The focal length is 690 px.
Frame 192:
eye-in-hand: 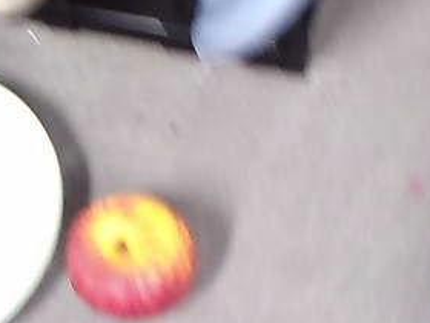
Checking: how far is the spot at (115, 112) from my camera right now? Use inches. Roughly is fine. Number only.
19

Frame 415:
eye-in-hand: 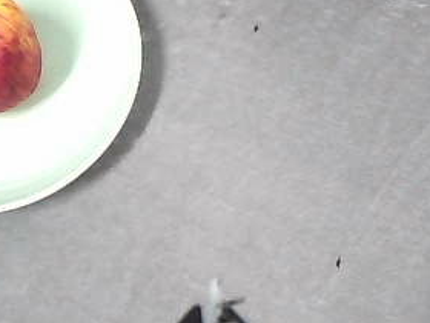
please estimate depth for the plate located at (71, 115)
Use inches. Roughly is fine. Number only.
17

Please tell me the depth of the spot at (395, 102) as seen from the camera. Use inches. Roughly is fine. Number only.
17

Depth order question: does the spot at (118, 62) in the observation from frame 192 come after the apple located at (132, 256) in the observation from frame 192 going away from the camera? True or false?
True.

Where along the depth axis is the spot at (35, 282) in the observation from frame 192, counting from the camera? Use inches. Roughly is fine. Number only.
17

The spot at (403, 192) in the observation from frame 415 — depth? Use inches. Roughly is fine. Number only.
17

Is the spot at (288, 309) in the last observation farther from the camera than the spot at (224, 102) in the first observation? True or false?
False.

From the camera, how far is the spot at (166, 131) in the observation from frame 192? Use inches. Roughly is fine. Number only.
18

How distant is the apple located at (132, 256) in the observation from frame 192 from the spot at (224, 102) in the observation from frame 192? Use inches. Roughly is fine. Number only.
5

